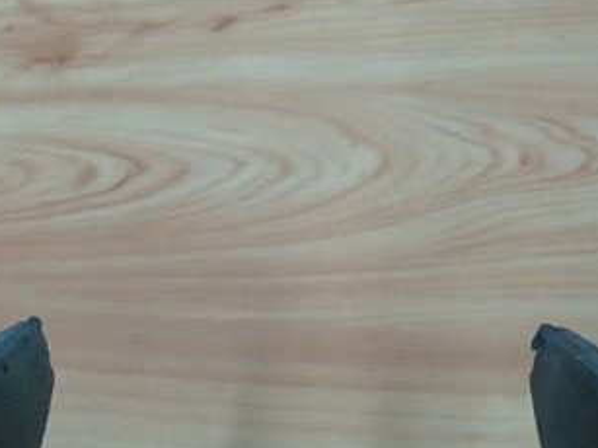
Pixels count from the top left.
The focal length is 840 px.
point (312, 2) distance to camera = 316 mm
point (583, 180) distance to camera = 258 mm
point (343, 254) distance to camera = 262 mm
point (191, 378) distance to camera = 252 mm
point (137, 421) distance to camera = 249 mm
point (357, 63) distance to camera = 298 mm
